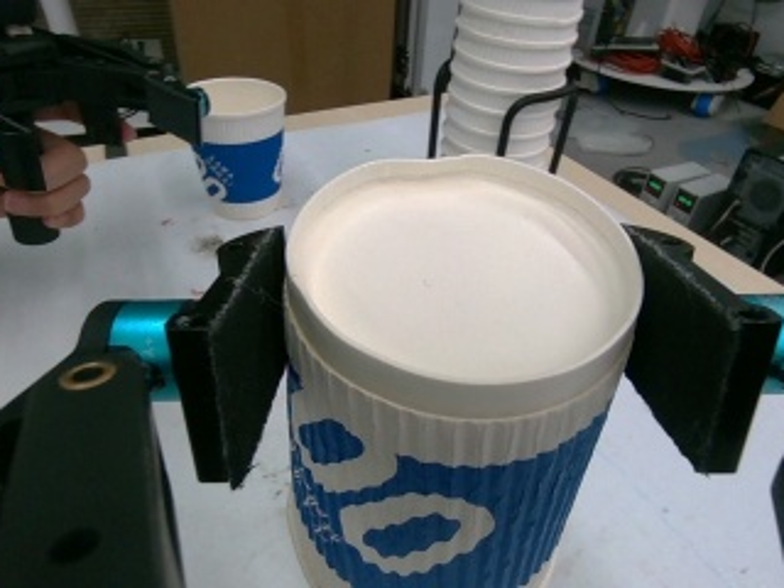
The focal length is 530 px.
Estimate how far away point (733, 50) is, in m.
2.701
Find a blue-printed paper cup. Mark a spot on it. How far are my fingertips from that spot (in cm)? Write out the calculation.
Where the fingertips would meet: at (449, 324), depth ≈ 11.2 cm
Blue-printed paper cup: at (238, 153), depth ≈ 38.6 cm
Ahead = object depth - fingertip depth = 38.6 - 11.2 = 27.4 cm
Right of the fingertips ≈ -13.1 cm
Down from the fingertips ≈ -10.8 cm
Straight-line distance = √(ahead² + right² + down²) = √(27.4² + (-13.1)² + (-10.8)²) = 32.2 cm
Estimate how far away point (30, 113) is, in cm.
26.8
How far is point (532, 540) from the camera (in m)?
0.097
